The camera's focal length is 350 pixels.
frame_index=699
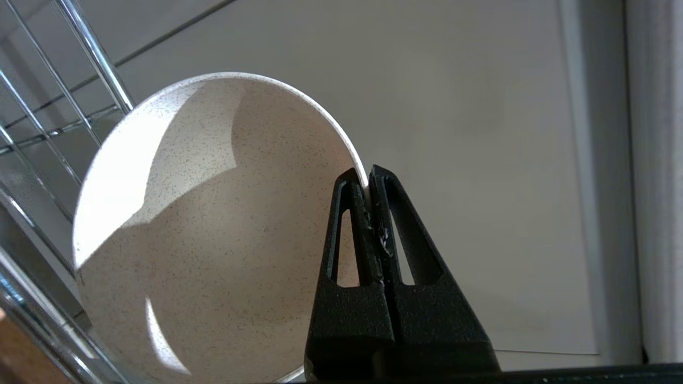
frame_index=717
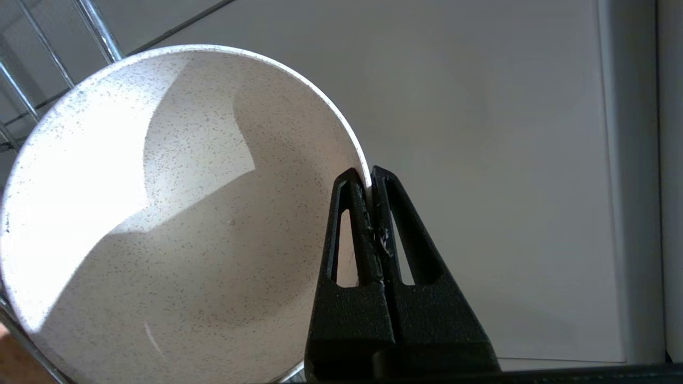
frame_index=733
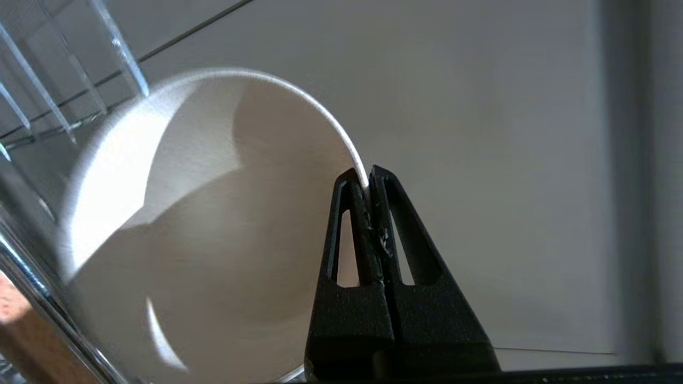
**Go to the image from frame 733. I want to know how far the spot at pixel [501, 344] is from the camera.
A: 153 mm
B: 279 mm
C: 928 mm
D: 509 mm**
B

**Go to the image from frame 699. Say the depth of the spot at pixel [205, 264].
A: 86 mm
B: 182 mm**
B

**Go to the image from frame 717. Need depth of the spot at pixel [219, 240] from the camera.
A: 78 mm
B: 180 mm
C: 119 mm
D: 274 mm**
B

